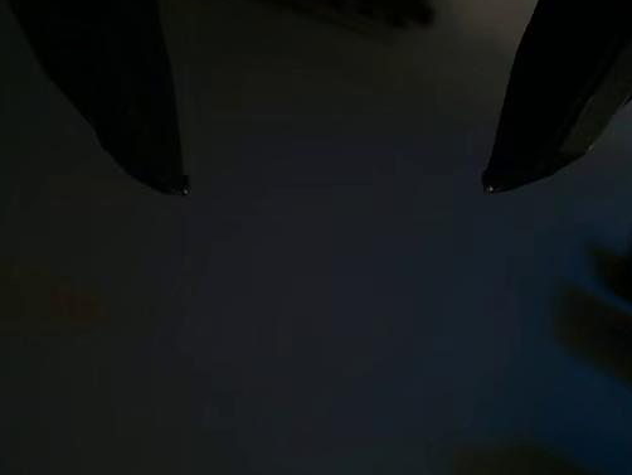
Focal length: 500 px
Let me know the depth of the spot at pixel <536, 166>.

0.094 m.

farther from camera: the spot at pixel <174, 132> or the spot at pixel <616, 85>?

The spot at pixel <174, 132>.

Estimate the distance from the camera to the spot at pixel <149, 154>.

0.094 m.

Could you estimate how far the spot at pixel <176, 161> is from the camera?

0.107 m.

The spot at pixel <158, 148> — depth?

0.097 m.

Kindly provide the distance between the spot at pixel <174, 132> and the spot at pixel <176, 161>.

0.007 m.

